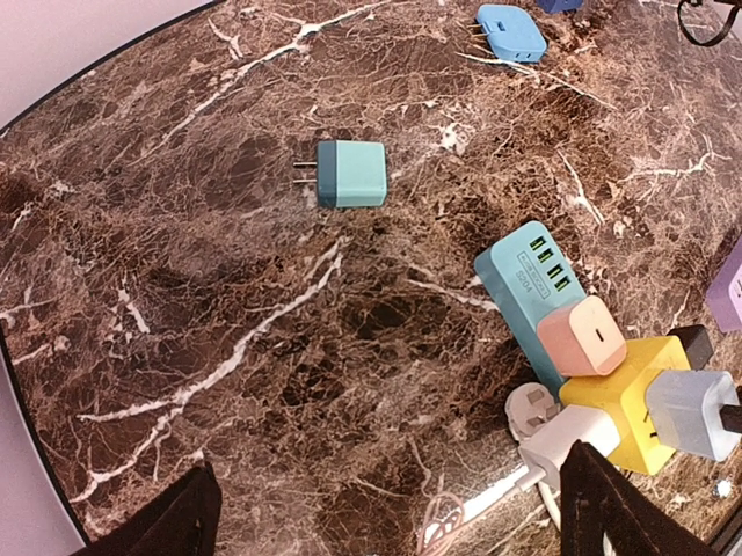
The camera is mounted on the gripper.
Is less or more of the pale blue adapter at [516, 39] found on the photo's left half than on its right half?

less

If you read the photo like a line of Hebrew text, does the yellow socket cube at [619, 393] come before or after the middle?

before

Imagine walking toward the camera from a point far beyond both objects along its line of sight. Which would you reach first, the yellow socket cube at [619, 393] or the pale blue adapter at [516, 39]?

the pale blue adapter

